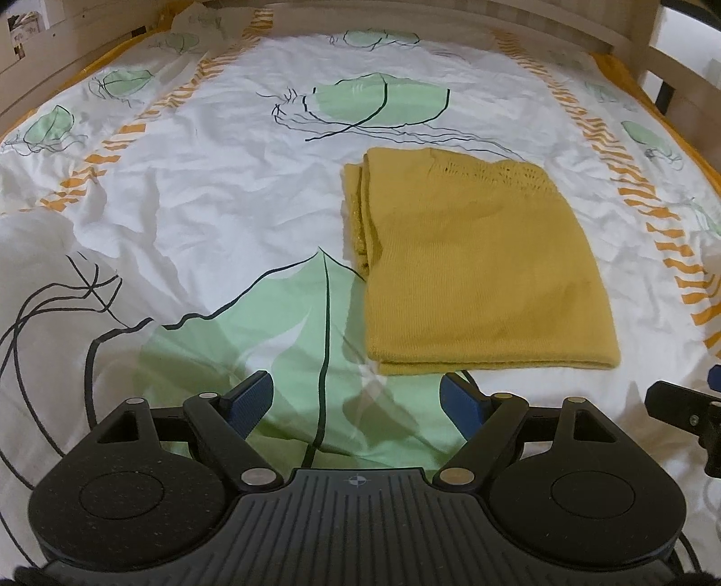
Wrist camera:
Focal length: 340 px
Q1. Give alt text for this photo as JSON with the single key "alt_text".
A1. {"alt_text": "A folded mustard cloth on a patterned white sheet, with a black gripper in the foreground"}

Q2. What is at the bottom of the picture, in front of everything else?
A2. It is a black robotic gripper with two rounded fingers.

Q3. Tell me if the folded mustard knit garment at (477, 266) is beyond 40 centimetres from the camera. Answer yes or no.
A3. no

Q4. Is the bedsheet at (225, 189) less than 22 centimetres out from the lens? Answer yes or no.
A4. no

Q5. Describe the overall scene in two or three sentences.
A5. A folded mustard-yellow piece of fabric lies on a rumpled white sheet printed with green shapes, black lines and orange stripes. The black parts of a gripper reach in from the bottom of the picture. A pale frame or rail runs along the top edge.

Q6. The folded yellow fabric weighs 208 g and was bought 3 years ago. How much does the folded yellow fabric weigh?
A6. The folded yellow fabric weighs 208 g.

